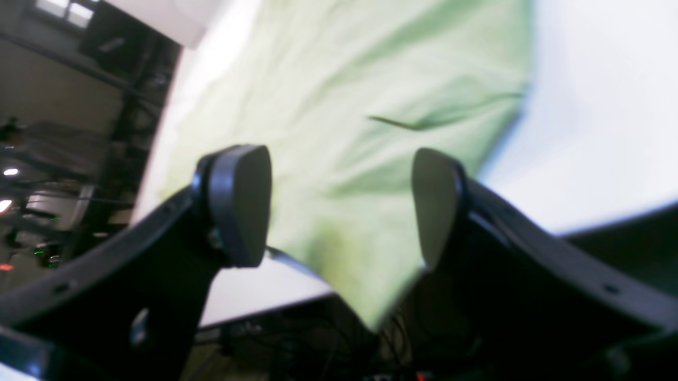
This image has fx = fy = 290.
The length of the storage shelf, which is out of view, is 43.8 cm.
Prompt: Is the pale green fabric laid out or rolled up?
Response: Laid out, with some creases

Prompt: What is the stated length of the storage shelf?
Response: The stated length of the storage shelf is 43.8 cm.

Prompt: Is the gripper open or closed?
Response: The gripper is open.

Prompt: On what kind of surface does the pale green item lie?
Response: It lies on a smooth white surface.

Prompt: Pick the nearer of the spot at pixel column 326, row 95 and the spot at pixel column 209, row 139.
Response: spot at pixel column 326, row 95

